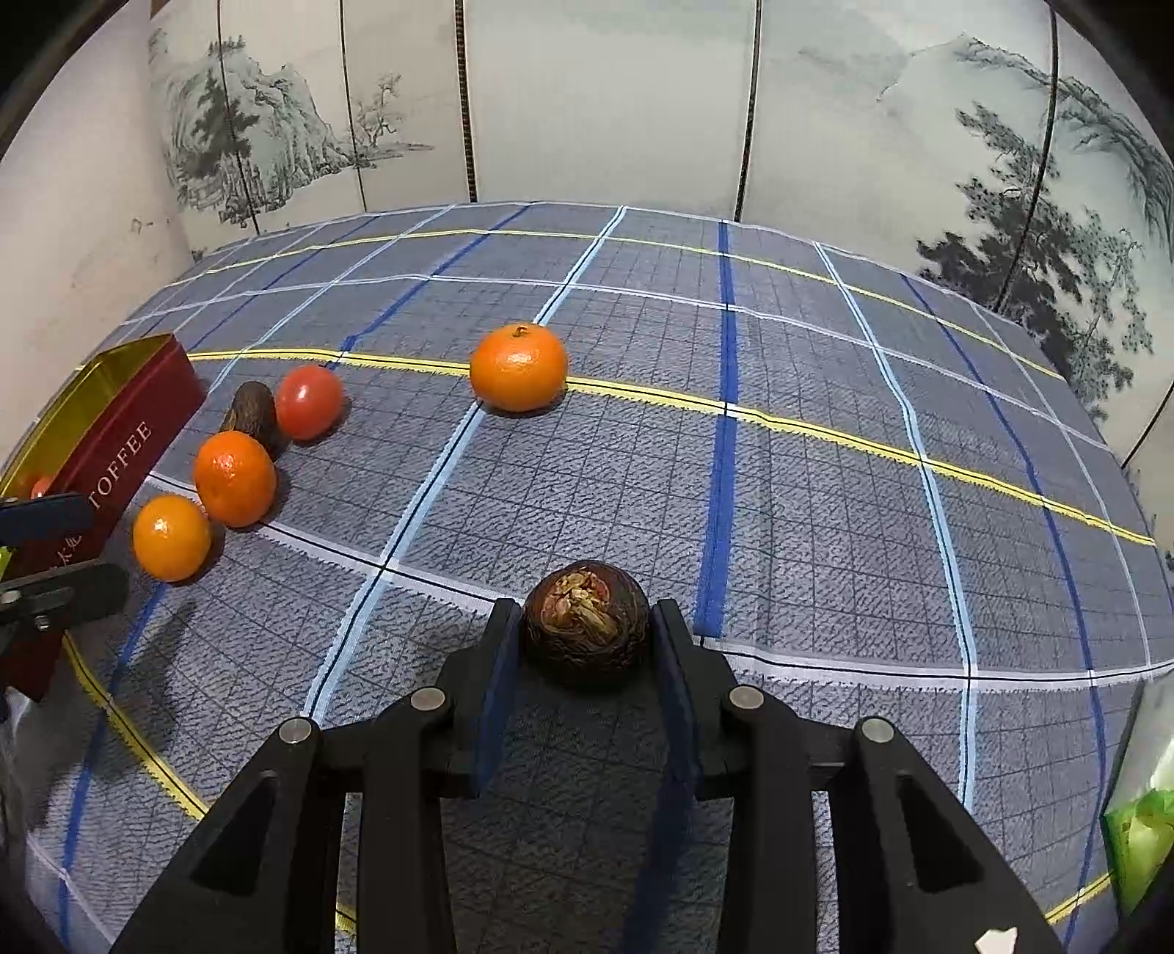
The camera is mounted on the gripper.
With equal real widths, which would appear narrower in the image: the brown fruit at pixel (587, 624) or the lone orange mandarin at pixel (519, 367)? Format: JSON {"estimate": "the lone orange mandarin"}
With view-space z negative in front of the camera, would the lone orange mandarin at pixel (519, 367) or the brown fruit at pixel (587, 624) have a z of smaller magnitude? Answer the lone orange mandarin at pixel (519, 367) or the brown fruit at pixel (587, 624). Format: JSON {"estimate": "the brown fruit"}
